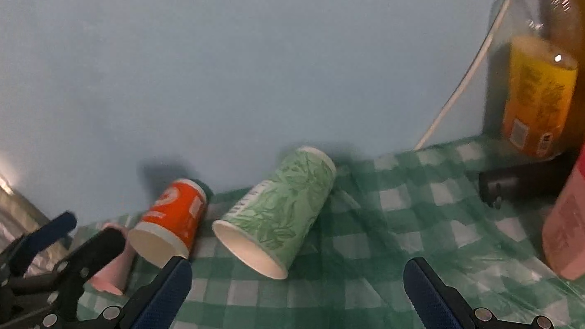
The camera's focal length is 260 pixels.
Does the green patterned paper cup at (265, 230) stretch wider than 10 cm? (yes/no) no
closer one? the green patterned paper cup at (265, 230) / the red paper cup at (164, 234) the green patterned paper cup
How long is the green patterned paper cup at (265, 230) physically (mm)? 140 mm
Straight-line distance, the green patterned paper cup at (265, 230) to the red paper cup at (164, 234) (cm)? 13.1 cm
